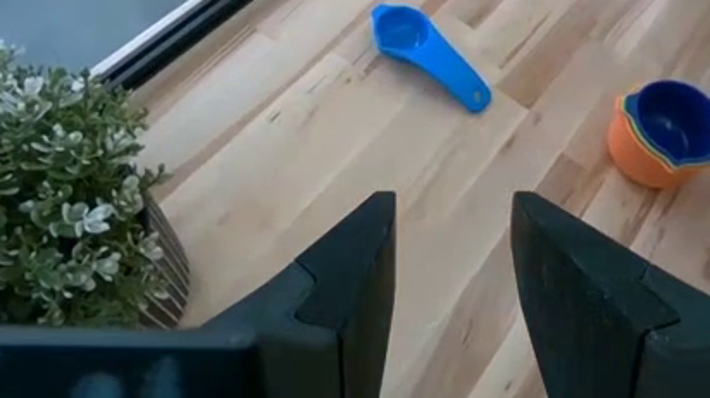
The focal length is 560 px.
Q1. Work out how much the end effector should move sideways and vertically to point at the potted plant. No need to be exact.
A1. Left 170mm, then down 64mm.

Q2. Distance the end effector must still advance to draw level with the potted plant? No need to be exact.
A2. 97mm.

